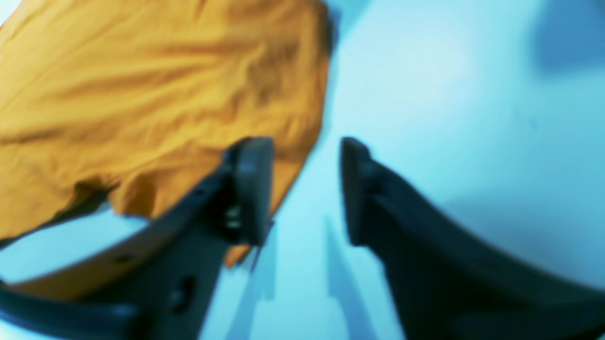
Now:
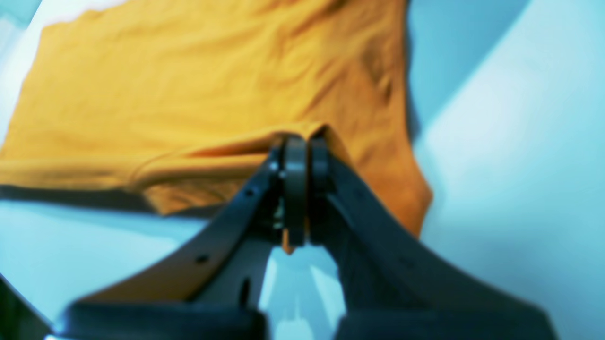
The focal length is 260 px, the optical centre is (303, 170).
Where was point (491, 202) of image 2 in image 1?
[389, 121]
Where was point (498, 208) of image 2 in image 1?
[394, 125]
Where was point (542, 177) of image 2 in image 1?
[431, 93]
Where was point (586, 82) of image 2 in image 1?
[470, 0]
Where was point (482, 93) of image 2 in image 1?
[383, 18]
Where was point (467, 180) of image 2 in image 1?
[369, 103]
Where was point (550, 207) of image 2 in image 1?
[436, 119]
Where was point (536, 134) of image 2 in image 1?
[427, 54]
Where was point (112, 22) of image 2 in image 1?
out of view
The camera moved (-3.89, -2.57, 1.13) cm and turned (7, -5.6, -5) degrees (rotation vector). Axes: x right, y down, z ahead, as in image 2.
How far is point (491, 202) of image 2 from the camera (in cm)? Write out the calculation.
Match in image 1: (389, 121)
Lens distortion: small
Without the rotation = (389, 121) rotated by (-7, 5.6, 5) degrees = (420, 161)
Disparity in x = 420 - 491 = -71 px
Pixels from centre = 420 - 303 = 117 px
Depth = (focal length * move right - pixels from centre * move ahead) / disparity = (260 * (-3.89) - 117 * 1.13) / (-71) = (-1011.4 - 132.21) / (-71) = -1143.61 / (-71) = 16.1 cm
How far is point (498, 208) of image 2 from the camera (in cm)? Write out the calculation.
Match in image 1: (394, 125)
Lens distortion: small
Without the rotation = (394, 125) rotated by (-7, 5.6, 5) degrees = (425, 165)
Disparity in x = 425 - 498 = -73 px
Pixels from centre = 425 - 303 = 122 px
Depth = (focal length * move right - pixels from centre * move ahead) / disparity = (260 * (-3.89) - 122 * 1.13) / (-73) = (-1011.4 - 137.86) / (-73) = -1149.26 / (-73) = 15.7 cm
